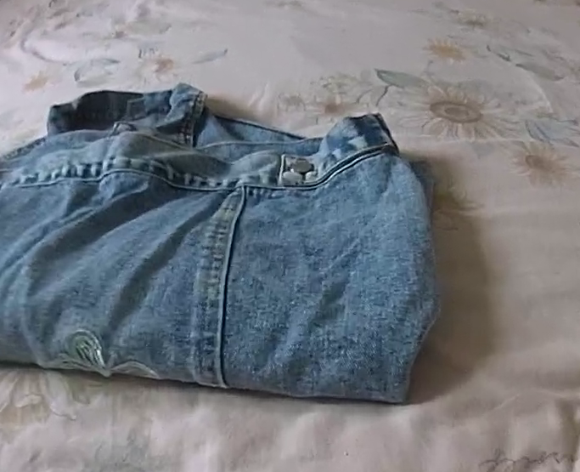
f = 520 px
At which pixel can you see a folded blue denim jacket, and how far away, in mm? (140, 270), 284 millimeters
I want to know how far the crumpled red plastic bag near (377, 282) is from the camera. Crumpled red plastic bag not found
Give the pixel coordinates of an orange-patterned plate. Not in view
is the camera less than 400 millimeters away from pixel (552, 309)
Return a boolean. True
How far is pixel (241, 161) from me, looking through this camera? 424 millimeters
